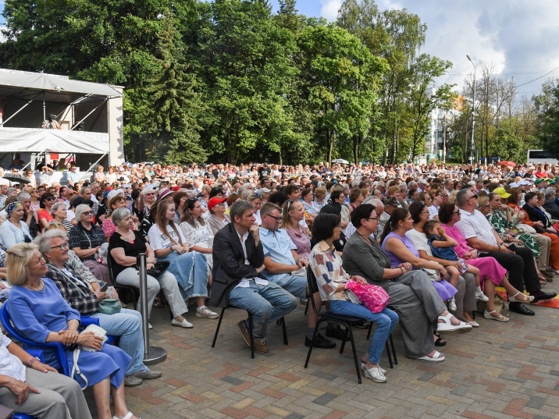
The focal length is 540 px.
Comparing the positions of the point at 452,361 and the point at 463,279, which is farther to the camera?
the point at 463,279

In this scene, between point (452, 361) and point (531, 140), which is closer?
point (452, 361)

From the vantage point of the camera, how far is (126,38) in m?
32.3

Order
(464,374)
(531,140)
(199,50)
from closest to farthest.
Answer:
(464,374) < (199,50) < (531,140)

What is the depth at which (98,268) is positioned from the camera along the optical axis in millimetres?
6397

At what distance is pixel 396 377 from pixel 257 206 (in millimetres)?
4613

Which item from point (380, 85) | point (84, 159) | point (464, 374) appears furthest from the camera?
point (380, 85)

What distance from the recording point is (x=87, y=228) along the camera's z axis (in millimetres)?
6500

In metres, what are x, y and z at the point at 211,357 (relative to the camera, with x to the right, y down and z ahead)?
(-0.64, 1.41, 5.13)

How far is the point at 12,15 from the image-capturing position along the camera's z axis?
119ft

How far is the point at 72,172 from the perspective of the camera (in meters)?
20.5

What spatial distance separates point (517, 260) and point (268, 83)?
31.0 metres

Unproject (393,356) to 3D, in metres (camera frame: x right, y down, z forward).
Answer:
(1.06, 1.36, 4.97)

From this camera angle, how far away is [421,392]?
4.32m

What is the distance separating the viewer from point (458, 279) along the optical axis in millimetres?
5911

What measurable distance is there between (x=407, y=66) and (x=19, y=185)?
129 feet

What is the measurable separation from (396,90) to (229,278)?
46.9m

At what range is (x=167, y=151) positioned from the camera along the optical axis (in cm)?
3294

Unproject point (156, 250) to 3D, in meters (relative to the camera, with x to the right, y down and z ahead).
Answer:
(-1.46, 0.48, 6.44)

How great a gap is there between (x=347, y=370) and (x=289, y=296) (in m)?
0.91

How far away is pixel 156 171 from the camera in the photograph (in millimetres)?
21753

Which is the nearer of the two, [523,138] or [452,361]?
[452,361]

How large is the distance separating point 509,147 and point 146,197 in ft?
200
